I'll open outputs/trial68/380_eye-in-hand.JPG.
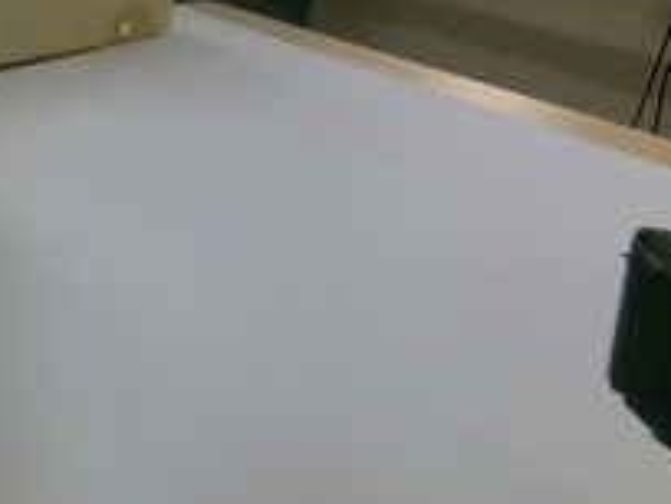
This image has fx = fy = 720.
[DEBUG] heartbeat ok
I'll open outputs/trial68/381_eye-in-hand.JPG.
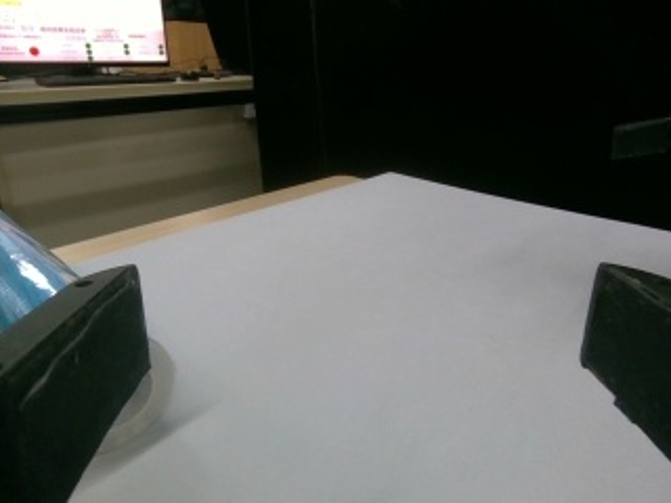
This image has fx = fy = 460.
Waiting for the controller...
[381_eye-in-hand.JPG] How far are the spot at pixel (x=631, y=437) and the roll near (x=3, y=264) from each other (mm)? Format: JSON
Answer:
{"value_mm": 375}
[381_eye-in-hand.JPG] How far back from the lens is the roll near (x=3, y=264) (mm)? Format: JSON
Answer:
{"value_mm": 277}
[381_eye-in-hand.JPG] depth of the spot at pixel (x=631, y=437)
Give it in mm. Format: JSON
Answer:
{"value_mm": 239}
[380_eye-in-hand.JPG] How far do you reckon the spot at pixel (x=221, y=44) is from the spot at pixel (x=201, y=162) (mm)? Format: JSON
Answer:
{"value_mm": 217}
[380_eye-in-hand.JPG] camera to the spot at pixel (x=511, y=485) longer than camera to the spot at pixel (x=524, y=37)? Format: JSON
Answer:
{"value": false}
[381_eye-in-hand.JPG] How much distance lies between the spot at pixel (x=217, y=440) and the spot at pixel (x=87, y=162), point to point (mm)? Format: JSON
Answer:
{"value_mm": 1461}
